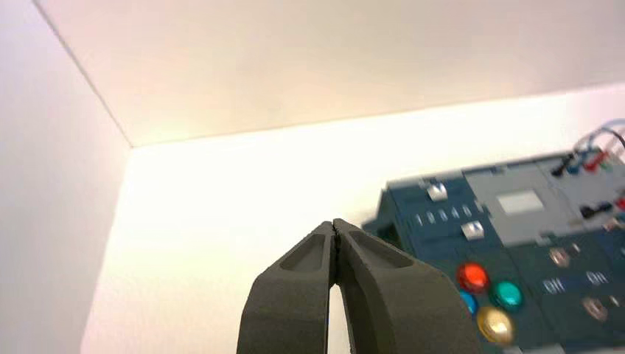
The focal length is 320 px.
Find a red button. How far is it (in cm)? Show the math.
Position in the image: (472, 276)
Edges: (463, 287), (483, 268)
Apparent size = sqrt((483 - 463)^2 + (287 - 268)^2) = 28 px
Actual size ≈ 2.9 cm
Distance from the camera = focal length * actual size / apparent size = 320 * 2.9 / 28 = 33.1 cm
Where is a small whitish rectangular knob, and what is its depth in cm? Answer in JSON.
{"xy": [472, 228], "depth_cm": 35.0}
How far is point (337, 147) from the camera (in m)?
0.55
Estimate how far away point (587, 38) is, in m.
0.54
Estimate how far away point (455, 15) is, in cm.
47.0
